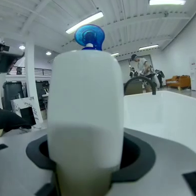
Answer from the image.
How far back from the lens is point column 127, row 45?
About 363 cm.

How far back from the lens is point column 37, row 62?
About 605 cm.

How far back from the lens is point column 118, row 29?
About 223 cm.

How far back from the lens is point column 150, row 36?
About 276 cm.

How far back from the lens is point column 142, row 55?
About 466 cm.

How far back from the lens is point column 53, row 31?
About 165 cm.

